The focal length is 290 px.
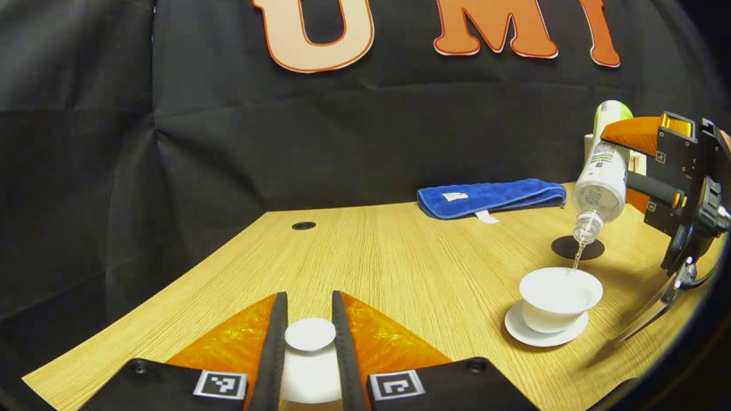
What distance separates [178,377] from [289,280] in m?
0.344

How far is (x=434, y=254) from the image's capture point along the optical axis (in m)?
0.472

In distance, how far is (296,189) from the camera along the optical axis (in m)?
0.753

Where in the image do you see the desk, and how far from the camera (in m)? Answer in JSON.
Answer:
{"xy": [396, 270], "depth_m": 0.425}

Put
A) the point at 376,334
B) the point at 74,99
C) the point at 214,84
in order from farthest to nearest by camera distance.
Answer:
the point at 214,84, the point at 74,99, the point at 376,334

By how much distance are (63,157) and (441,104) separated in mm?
847

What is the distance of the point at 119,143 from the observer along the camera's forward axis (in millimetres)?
444

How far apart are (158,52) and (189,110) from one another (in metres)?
0.226

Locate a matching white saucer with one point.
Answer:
(542, 331)

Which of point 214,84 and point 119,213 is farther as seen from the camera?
point 214,84

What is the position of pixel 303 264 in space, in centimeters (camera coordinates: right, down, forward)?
(-9.8, 11.0, 45.2)

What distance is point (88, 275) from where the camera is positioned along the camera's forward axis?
1.129 feet

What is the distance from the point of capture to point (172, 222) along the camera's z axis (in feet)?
2.091

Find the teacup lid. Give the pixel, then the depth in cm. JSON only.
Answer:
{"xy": [309, 363], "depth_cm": 9.8}

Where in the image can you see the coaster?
(594,249)

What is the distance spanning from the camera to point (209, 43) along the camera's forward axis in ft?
1.858

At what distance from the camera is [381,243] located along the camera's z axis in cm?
53.5

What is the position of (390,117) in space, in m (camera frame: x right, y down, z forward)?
(0.069, -0.241, 0.670)

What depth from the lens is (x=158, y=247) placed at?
572 millimetres

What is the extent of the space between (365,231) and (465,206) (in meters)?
0.243

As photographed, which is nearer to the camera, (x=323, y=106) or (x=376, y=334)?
(x=376, y=334)
